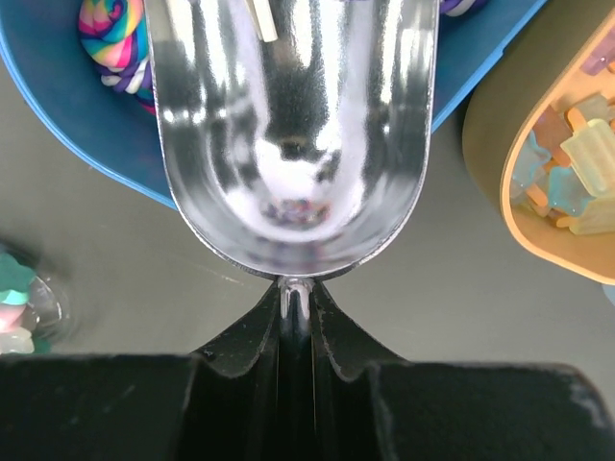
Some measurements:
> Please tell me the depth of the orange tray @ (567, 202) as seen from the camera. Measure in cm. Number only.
13.9
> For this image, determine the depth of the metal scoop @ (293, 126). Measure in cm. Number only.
9.3
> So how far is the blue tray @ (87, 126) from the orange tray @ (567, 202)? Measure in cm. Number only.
16.3
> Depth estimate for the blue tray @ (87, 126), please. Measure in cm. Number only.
10.3
